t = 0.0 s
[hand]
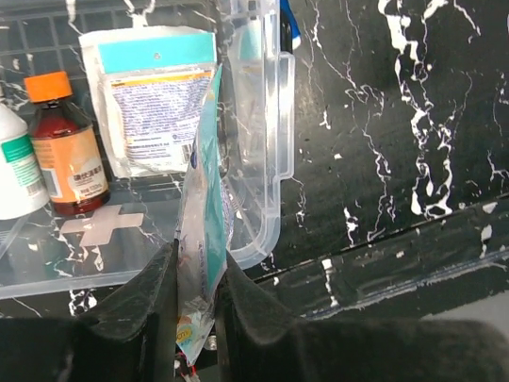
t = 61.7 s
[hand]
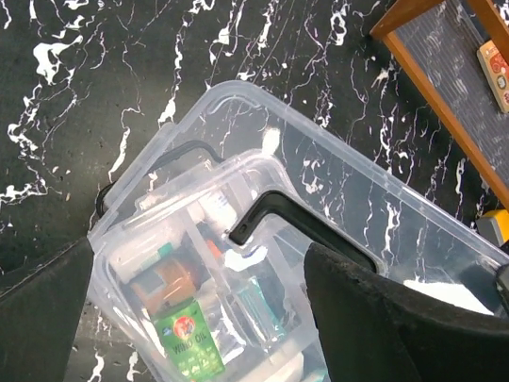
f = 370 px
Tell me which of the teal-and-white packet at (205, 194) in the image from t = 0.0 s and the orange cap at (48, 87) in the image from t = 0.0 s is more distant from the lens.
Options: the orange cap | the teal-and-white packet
the orange cap
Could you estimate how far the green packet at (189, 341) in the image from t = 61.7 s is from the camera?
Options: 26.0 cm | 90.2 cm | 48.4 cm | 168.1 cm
26.0 cm
